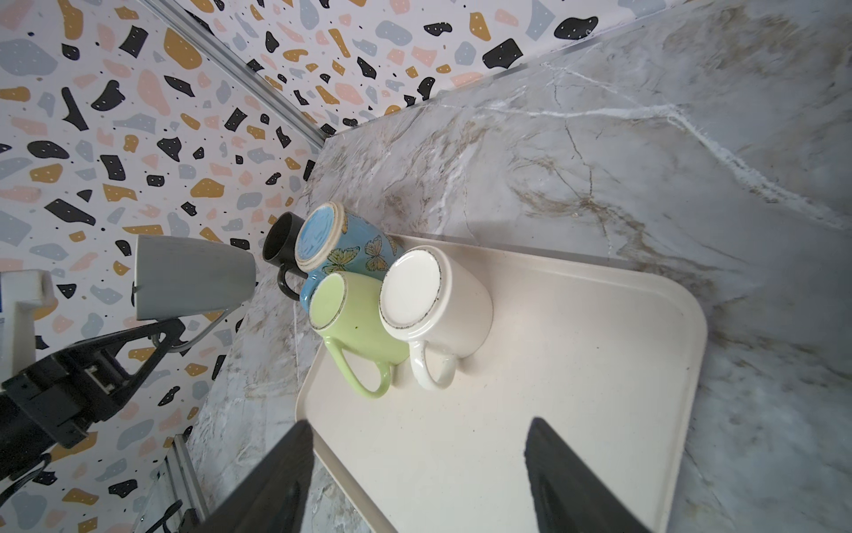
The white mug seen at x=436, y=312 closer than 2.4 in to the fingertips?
no
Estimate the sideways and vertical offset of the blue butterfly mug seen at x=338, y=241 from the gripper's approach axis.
3.5 in to the left, then 1.2 in down
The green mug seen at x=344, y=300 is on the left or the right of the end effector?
left
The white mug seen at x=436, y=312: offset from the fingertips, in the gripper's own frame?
0.4 in to the right, then 1.9 in down, then 5.2 in forward
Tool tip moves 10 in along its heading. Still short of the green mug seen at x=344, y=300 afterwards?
no
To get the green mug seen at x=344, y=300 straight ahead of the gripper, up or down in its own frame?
down
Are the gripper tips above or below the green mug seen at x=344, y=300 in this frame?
below
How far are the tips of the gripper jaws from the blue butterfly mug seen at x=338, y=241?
9.7 in
